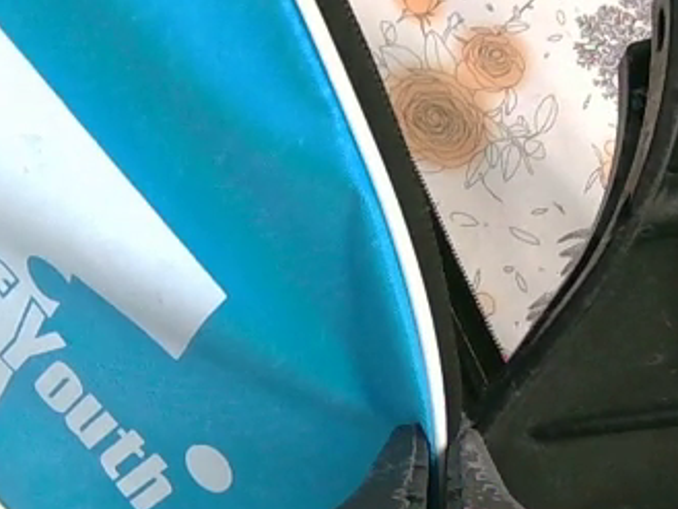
<question>Of the spot at column 378, row 374 and the spot at column 602, row 132, which one is farther from the camera?</question>
<answer>the spot at column 602, row 132</answer>
<question>Could you check which is nearer to the camera, the spot at column 382, row 56 or the spot at column 170, row 242?</question>
<answer>the spot at column 170, row 242</answer>
<question>Do you think the spot at column 629, row 462 or the spot at column 31, row 425 is closer to the camera?</question>
<answer>the spot at column 629, row 462</answer>
<question>camera to the spot at column 223, row 122 distance pls
(in cm)</question>
<answer>14.4 cm</answer>
<question>Measure the straight-line distance from the spot at column 170, row 242 to the spot at column 31, row 425. (in cm)</question>
<answer>6.9 cm</answer>
